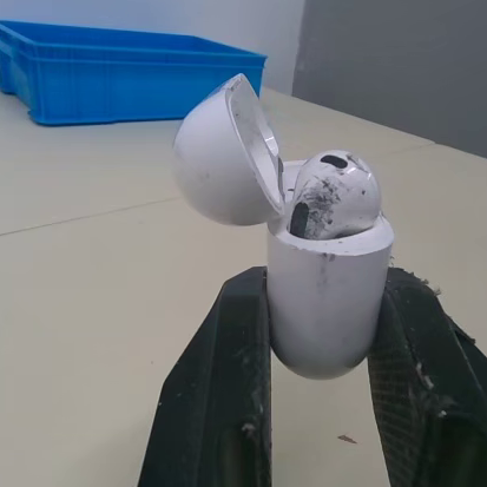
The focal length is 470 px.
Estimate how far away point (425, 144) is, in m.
0.694
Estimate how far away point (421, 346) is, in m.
0.065
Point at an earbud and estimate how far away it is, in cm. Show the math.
Location: (337, 192)
Edge pixels: (294, 195), (380, 195)
Size in the image = 380 - 294 = 86 px
True size: about 1.4 cm
Depth = focal length * true size / size in the image = 470 * 1.4 / 86 = 7.7 cm
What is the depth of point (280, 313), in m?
0.076
